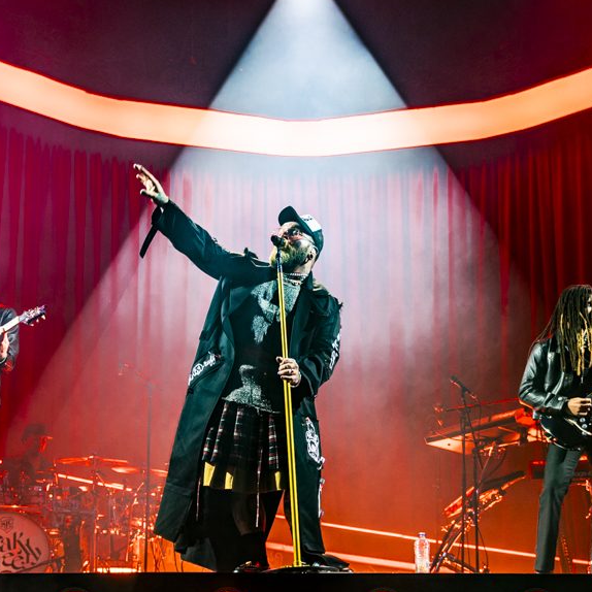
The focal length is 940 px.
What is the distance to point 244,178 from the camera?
23.4ft

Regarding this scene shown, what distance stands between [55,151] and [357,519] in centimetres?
337

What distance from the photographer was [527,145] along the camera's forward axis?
21.8 ft

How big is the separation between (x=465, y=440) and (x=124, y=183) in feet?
9.89

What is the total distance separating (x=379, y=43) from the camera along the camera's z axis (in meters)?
6.88

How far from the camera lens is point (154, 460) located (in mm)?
6598

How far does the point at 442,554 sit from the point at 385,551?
121 cm

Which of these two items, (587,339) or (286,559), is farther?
(286,559)

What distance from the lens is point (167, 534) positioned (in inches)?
135

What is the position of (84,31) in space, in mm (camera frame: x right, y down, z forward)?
(-1483, -1851, 6569)

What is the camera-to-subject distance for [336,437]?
22.7ft

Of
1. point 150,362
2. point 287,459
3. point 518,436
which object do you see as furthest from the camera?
point 150,362

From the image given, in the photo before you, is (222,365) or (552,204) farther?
(552,204)

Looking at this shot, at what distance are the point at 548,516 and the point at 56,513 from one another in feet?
9.84

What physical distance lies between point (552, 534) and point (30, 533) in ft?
9.88

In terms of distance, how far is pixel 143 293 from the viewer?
690cm

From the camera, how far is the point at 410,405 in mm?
6819

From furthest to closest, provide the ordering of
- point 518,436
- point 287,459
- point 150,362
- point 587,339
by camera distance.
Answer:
1. point 150,362
2. point 518,436
3. point 587,339
4. point 287,459

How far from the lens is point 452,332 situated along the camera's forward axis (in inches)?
268

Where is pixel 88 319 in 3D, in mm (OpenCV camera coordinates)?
(-1454, 162, 6584)

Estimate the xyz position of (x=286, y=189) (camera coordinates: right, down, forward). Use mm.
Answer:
(-75, -812, 7165)

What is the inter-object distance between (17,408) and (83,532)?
0.99m

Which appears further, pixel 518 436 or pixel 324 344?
pixel 518 436
